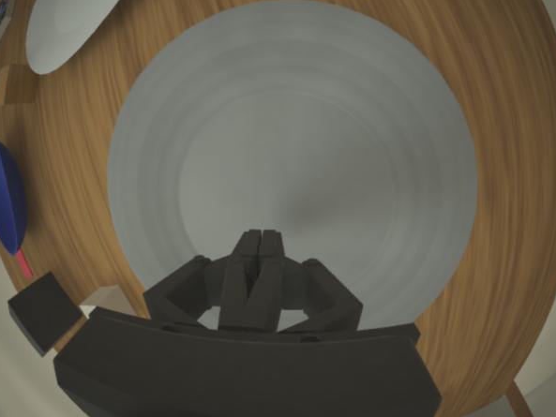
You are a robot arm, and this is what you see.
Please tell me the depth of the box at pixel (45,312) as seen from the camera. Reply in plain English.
The distance from the camera to the box at pixel (45,312) is 0.185 m.
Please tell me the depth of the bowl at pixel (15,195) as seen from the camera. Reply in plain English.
The distance from the camera to the bowl at pixel (15,195) is 0.153 m.
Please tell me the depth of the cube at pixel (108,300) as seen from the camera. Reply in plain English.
The distance from the camera to the cube at pixel (108,300) is 0.178 m.
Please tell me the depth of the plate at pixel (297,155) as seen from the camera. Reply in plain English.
The distance from the camera to the plate at pixel (297,155) is 0.135 m.
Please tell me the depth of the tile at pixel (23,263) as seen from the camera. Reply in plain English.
The distance from the camera to the tile at pixel (23,263) is 0.243 m.
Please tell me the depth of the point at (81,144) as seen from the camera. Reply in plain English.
The distance from the camera to the point at (81,144) is 0.157 m.
